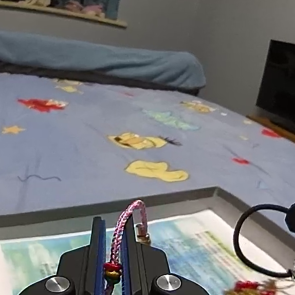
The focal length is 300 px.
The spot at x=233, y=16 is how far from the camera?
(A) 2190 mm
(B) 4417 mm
A
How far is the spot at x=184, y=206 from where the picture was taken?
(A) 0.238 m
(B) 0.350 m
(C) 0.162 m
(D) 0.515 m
B
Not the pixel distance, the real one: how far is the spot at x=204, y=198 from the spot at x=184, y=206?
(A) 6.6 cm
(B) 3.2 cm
B
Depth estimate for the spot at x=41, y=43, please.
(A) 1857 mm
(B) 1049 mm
B
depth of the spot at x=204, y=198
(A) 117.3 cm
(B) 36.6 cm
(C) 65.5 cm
B
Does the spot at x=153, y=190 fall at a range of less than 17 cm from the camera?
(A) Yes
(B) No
B
